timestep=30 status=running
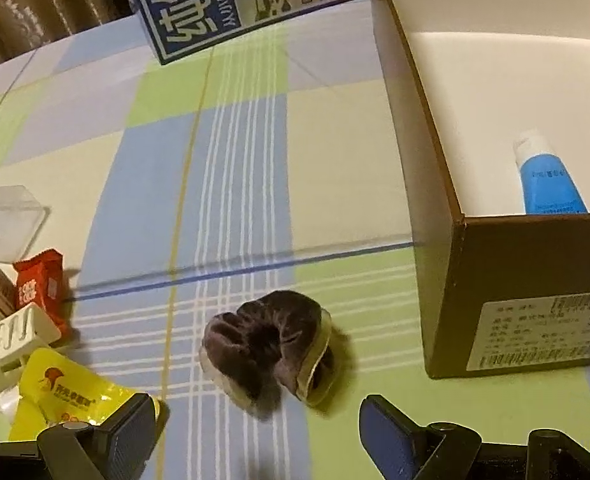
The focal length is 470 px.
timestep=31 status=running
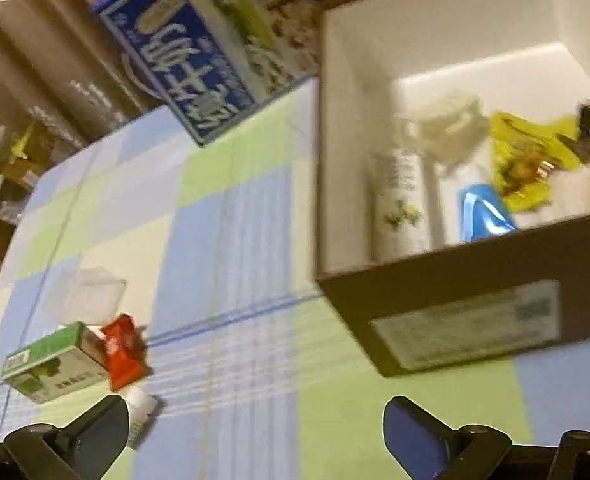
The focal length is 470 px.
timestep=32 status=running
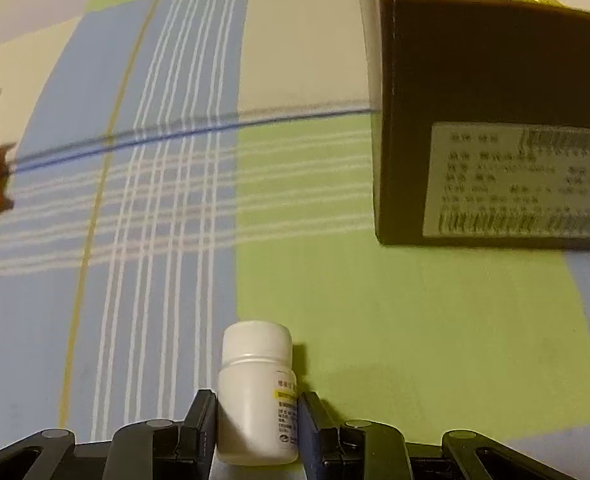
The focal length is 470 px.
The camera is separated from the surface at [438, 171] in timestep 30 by 154 millimetres.
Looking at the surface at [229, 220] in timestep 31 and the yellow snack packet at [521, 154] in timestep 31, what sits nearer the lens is the yellow snack packet at [521, 154] in timestep 31.
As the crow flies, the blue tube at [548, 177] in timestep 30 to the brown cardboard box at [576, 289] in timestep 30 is 131 millimetres.
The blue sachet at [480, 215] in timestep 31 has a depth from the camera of 326 millimetres.
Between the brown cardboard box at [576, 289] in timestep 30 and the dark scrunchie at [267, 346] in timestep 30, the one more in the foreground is the brown cardboard box.
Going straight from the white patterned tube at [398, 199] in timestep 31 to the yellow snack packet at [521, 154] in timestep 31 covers 112 millimetres.
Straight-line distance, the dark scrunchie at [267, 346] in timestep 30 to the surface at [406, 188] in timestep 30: 148 millimetres.
